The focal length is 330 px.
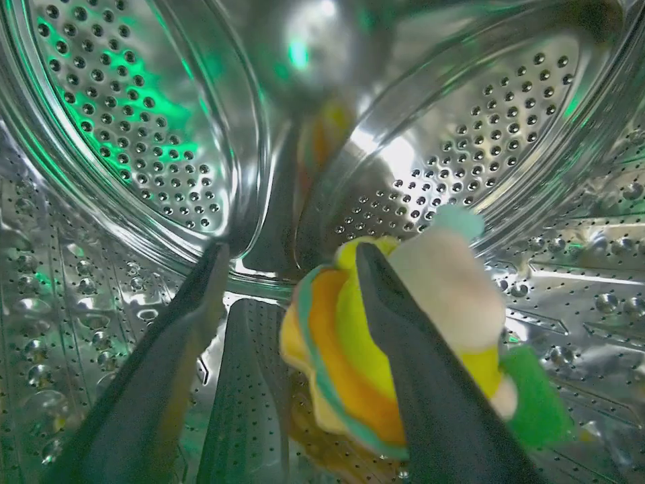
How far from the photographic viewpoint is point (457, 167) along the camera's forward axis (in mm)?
338

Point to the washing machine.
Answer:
(141,134)

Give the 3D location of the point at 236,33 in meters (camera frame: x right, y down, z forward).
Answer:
(-0.070, -0.167, 0.253)

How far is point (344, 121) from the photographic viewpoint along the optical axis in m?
0.30

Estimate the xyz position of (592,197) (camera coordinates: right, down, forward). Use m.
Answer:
(0.228, -0.037, 0.287)

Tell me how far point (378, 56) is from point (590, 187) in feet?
0.70

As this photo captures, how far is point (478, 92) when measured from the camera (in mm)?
299

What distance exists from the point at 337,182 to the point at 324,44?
123mm

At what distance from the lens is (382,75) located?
285 mm

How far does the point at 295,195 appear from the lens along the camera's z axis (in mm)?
330

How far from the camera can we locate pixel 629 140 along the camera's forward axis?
27.3 cm

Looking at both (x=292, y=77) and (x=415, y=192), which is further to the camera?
(x=415, y=192)

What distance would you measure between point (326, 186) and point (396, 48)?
13.5cm

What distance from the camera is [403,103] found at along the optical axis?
0.987 feet

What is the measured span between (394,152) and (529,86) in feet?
0.43

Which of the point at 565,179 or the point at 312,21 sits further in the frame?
the point at 565,179

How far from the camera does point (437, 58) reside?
0.28 metres
